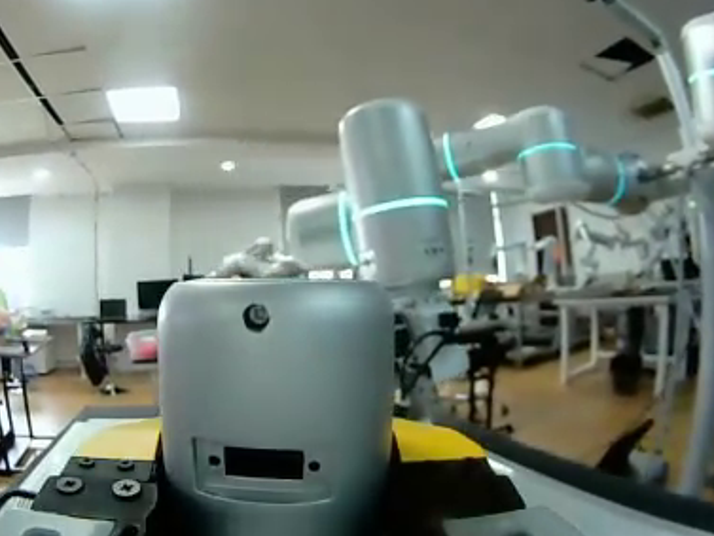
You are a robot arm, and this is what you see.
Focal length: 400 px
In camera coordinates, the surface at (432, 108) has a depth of 12.0 ft.
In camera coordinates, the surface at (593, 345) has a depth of 10.7 ft.
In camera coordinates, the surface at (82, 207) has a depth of 13.3 ft.
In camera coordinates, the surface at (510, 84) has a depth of 10.3 ft.
